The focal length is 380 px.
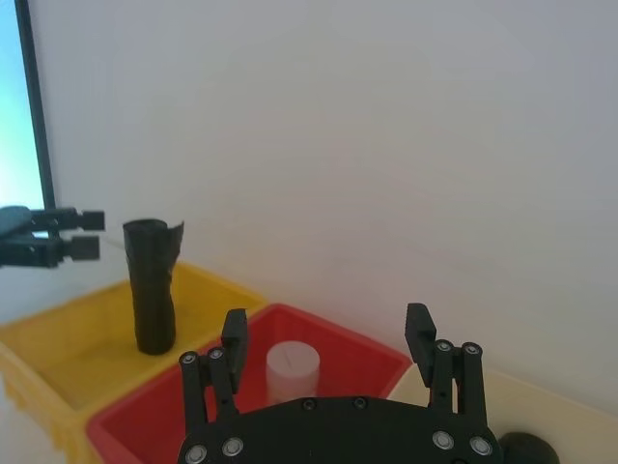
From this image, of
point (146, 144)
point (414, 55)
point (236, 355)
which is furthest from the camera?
point (146, 144)

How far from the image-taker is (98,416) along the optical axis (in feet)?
0.947

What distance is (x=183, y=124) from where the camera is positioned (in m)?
0.572

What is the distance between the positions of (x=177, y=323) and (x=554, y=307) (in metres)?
0.450

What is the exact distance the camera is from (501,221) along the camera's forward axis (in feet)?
1.214

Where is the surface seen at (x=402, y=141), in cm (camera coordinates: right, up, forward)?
(9.8, 9.5, 40.4)

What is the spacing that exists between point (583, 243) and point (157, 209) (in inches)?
23.50

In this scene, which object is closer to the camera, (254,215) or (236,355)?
(236,355)

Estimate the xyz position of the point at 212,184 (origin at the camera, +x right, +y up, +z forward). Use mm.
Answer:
(-143, 70, 566)

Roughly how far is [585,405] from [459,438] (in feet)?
1.211

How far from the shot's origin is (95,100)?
2.247ft

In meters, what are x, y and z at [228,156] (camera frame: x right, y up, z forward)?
(-0.114, 0.106, 0.538)

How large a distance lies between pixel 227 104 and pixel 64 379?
383 mm

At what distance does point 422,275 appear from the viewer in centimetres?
42.6

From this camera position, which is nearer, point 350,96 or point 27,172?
point 350,96

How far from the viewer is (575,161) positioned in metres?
0.328

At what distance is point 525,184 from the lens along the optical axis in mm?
352

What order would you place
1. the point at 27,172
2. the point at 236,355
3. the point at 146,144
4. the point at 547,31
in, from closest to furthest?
the point at 236,355 → the point at 547,31 → the point at 146,144 → the point at 27,172

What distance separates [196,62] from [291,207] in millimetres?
249

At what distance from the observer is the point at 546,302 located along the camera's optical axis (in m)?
0.365

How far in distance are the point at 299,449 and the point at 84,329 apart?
0.443 meters

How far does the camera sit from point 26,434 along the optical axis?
13.71 inches

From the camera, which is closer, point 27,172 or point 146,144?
point 146,144
